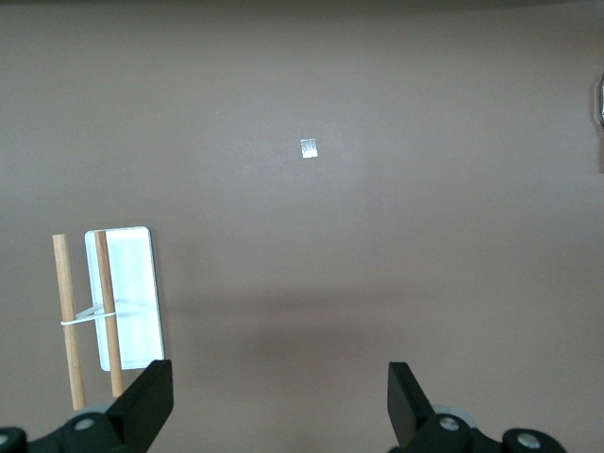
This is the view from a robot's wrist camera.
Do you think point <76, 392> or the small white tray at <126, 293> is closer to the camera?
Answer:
point <76, 392>
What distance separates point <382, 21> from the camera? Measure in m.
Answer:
approx. 0.594 meters
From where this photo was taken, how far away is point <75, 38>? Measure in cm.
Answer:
approx. 59.0 centimeters
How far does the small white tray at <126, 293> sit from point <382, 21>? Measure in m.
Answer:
approx. 0.618 meters
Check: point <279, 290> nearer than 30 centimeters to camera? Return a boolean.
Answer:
false
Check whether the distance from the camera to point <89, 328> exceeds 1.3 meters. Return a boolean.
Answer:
false
